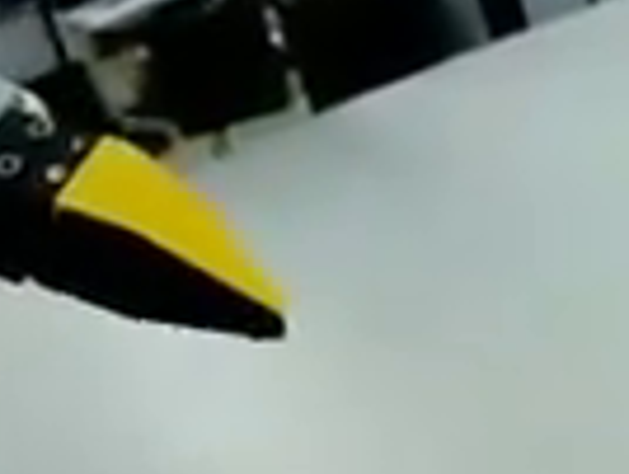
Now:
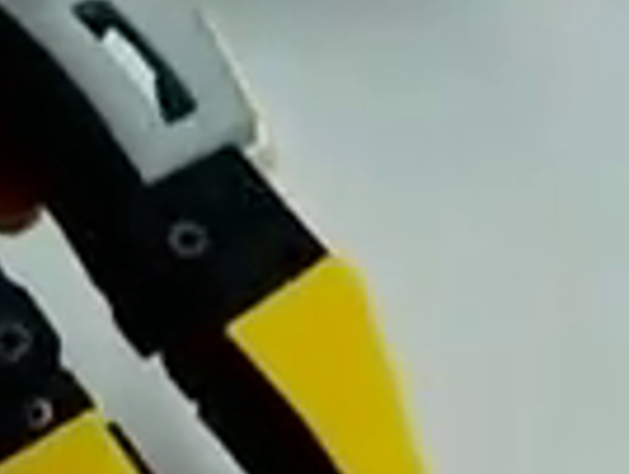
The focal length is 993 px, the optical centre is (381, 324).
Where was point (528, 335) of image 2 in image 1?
[538, 471]
